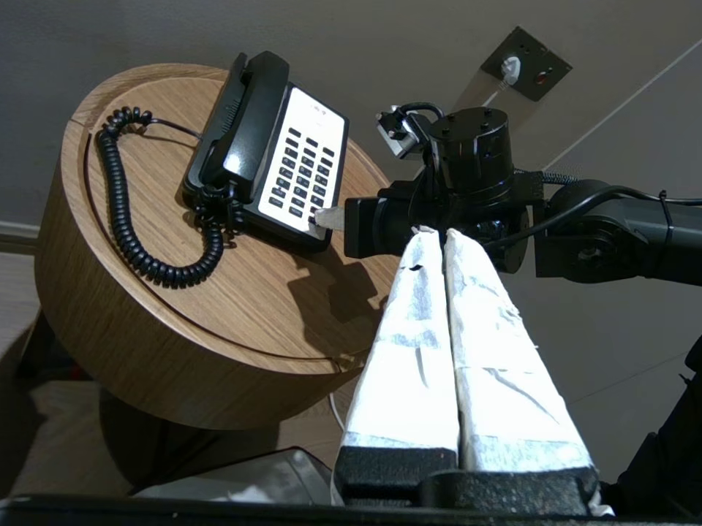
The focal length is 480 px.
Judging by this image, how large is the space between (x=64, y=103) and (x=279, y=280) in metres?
0.509

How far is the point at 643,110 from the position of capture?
0.985 metres

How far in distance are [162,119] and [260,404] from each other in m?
0.295

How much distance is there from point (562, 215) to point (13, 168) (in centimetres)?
86.6

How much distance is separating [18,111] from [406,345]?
33.39 inches

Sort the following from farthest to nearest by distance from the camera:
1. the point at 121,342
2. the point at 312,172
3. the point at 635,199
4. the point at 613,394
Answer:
1. the point at 613,394
2. the point at 312,172
3. the point at 121,342
4. the point at 635,199

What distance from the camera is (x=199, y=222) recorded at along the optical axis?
452mm

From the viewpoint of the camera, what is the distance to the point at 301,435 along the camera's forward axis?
3.342ft

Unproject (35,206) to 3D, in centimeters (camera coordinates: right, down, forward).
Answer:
(-56.4, -10.2, 90.9)

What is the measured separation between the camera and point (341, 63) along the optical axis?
2.529 feet

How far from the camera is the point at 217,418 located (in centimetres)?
48.6

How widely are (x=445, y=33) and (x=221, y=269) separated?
57.2cm

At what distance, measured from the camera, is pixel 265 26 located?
2.269 feet

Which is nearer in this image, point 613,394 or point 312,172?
point 312,172

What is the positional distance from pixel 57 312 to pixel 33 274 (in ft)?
2.011

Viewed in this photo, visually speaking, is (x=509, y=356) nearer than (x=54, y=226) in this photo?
Yes

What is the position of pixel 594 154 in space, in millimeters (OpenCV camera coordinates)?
(576, -257, 1057)

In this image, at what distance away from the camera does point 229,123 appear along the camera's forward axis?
0.496m

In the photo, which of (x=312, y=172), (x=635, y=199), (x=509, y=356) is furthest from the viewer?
(x=312, y=172)

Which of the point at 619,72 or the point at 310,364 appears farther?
the point at 619,72

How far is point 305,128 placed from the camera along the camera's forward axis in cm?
56.0

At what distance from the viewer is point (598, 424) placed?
35.78 inches

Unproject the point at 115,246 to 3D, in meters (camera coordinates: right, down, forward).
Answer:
(-0.185, -0.013, 0.395)
